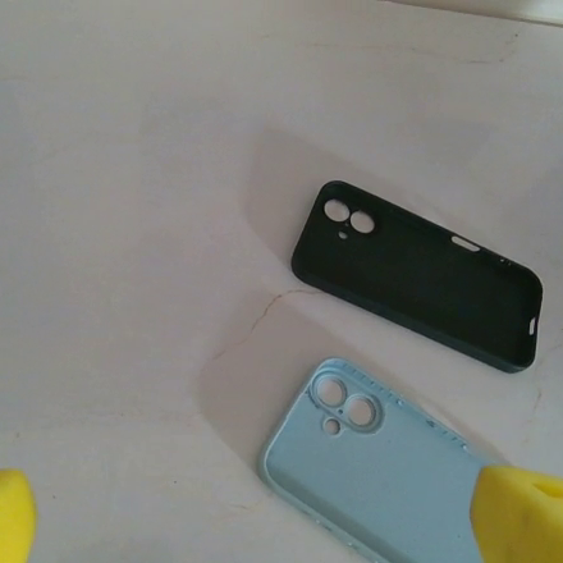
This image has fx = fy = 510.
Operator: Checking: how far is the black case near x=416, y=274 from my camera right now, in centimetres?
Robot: around 30.1 centimetres
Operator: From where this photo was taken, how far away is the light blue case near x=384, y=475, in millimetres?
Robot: around 243 millimetres
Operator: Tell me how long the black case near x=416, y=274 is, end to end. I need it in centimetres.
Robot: around 15.1 centimetres
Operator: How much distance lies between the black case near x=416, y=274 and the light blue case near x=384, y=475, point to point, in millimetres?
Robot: around 121 millimetres
